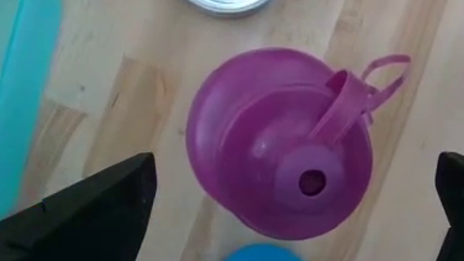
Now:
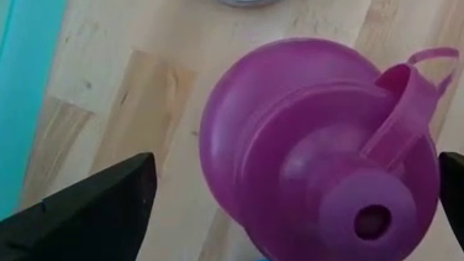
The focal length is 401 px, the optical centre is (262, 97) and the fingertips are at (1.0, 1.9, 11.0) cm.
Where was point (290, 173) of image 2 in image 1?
[257, 154]
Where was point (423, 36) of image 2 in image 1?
[387, 44]
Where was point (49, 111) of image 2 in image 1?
[46, 113]
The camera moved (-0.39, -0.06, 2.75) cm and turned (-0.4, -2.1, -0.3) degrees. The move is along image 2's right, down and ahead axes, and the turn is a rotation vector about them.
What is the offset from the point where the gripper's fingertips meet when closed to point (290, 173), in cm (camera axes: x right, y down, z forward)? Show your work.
In image 1: (257, 154)
Lens distortion: small
With the camera's turn undone = (257, 154) rotated by (0.4, 2.1, 0.3) degrees = (271, 151)
Disparity in y = 151 − 173 = -22 px
Pixels from centre = 151 − 97 = 54 px
Depth = (focal length × move down − pixels from centre × move ahead) ÷ disparity = (401 × (-0.06) − 54 × 2.75) ÷ (-22) = (-24.06 − 148.5) ÷ (-22) = -172.56 ÷ (-22) = 7.8 cm
Right of the camera = (x − centre x) × depth ÷ focal length = (290 − 262) × 7.8 ÷ 401 = 0.5 cm
Down from the camera = (y − centre y) × depth ÷ focal length = (173 − 97) × 7.8 ÷ 401 = 1.5 cm
Offset = (right, down, depth) − fingertips = (0.5, 1.5, 7.8) − (1.0, 1.9, 11.0) = (-0.5, -0.4, -3.2) cm
Would the fingertips close on that exact spot? maybe
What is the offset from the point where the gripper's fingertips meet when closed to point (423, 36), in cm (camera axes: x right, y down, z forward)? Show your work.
In image 1: (387, 44)
Lens distortion: small, but the shift is too small to rely on once the turn is undone
Estimated depth ≈ 26.5 cm
Right of the camera = (x − centre x) × depth ÷ focal length = (423 − 262) × 26.5 ÷ 401 = 10.6 cm
Down from the camera = (y − centre y) × depth ÷ focal length = (36 − 97) × 26.5 ÷ 401 = -4.0 cm
Offset = (right, down, depth) − fingertips = (10.6, -4.0, 26.5) − (1.0, 1.9, 11.0) = (9.6, -5.9, 15.5) cm
Would the fingertips close on that exact spot? no
